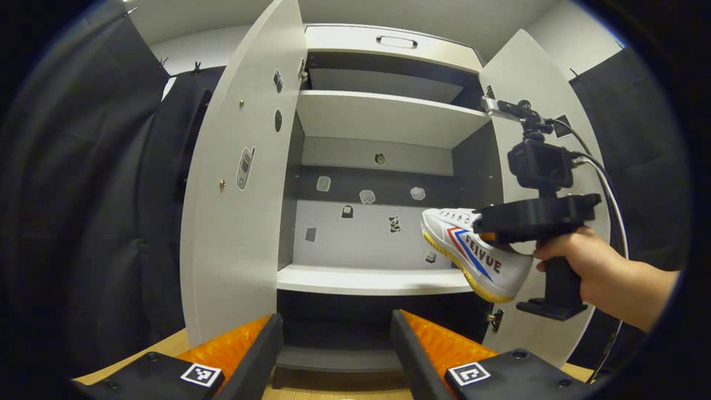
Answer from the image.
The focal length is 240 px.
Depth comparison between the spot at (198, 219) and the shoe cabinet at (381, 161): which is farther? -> The shoe cabinet at (381, 161).
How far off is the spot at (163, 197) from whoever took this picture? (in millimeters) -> 758 millimeters.
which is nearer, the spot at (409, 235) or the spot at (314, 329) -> The spot at (314, 329).
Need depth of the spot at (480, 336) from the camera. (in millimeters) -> 424 millimeters.
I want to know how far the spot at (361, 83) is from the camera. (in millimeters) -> 687 millimeters.
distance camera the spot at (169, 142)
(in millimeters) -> 777 millimeters.
